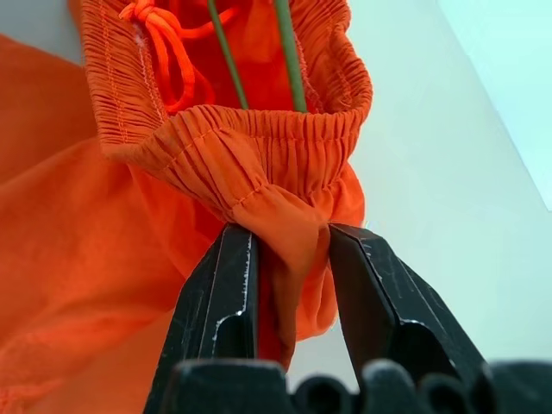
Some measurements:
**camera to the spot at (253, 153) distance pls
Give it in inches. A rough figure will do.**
3 in

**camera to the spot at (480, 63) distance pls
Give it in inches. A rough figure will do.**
21 in

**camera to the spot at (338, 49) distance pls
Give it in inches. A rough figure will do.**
5 in

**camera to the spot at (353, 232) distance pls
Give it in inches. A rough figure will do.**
3 in

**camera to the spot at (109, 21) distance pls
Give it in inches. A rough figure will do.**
5 in

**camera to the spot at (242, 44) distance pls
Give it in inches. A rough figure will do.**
6 in

